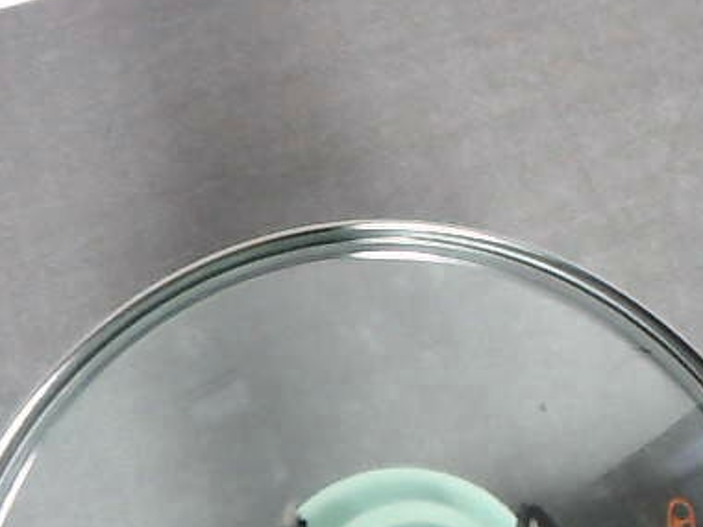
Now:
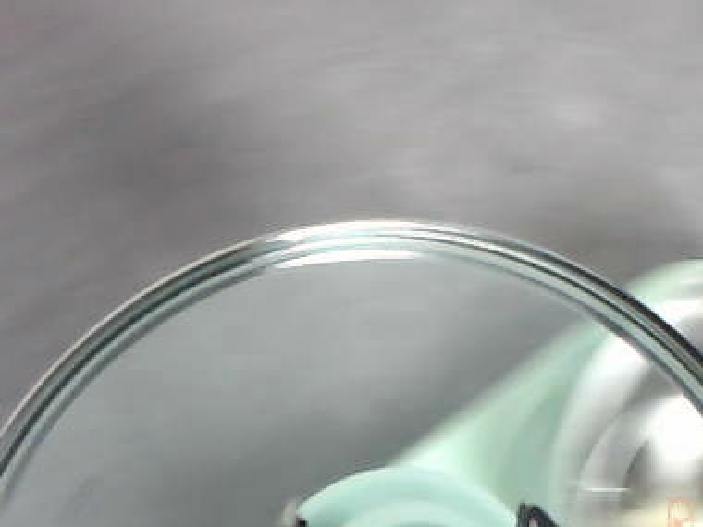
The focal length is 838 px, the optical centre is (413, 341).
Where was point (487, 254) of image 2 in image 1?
moved
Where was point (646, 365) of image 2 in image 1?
moved
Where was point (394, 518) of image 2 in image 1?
moved
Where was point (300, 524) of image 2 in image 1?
on the gripper
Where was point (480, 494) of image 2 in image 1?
moved
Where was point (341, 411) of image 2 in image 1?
out of view
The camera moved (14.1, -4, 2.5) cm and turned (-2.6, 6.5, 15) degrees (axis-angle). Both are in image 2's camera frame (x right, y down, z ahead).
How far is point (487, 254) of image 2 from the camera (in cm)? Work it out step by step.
Same point in image 1: it moved, so can't triangulate
Estimated depth: about 17.2 cm
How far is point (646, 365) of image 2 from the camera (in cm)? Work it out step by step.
Same point in image 1: it moved, so can't triangulate
Estimated depth: about 16.9 cm
